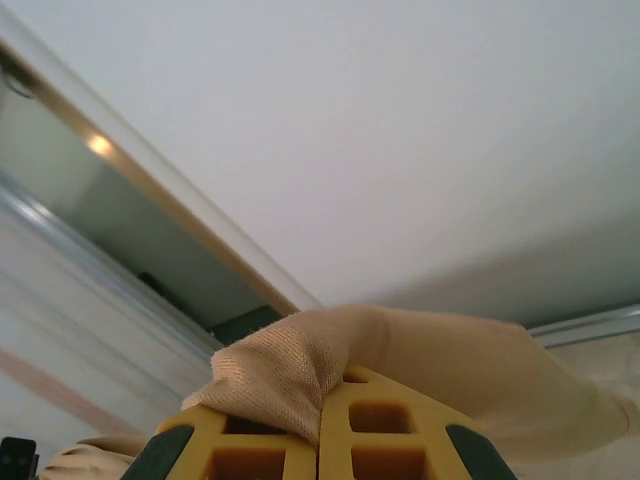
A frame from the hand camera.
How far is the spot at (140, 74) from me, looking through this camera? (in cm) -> about 62.0 centimetres
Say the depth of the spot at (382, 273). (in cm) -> about 74.7 centimetres
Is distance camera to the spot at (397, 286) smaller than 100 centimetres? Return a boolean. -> true
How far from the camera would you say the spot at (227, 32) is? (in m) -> about 0.533 metres
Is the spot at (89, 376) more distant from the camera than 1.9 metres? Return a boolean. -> false
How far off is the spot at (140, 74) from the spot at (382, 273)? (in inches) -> about 21.1 inches
